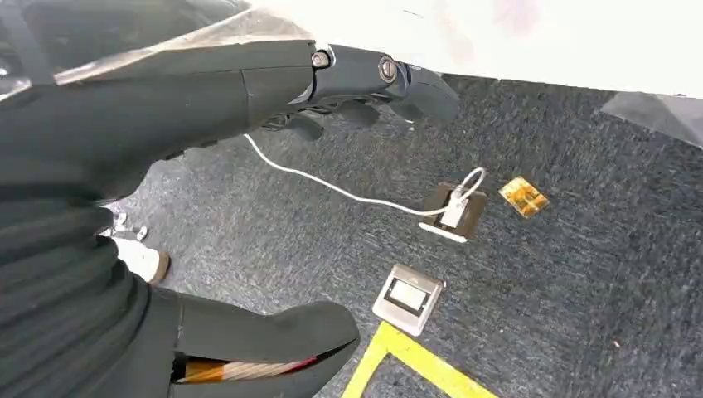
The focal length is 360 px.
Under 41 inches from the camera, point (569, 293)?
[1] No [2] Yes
2

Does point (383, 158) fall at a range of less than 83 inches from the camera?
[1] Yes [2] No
1

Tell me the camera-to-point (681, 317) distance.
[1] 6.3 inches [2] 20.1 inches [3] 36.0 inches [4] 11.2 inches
2

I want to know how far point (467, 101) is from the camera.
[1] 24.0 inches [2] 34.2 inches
2

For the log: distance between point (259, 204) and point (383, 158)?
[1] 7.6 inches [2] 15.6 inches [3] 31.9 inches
2

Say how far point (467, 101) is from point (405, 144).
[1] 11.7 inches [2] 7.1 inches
2

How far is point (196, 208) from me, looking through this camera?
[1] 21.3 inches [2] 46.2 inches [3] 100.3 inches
2

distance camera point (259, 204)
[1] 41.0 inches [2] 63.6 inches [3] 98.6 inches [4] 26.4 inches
1

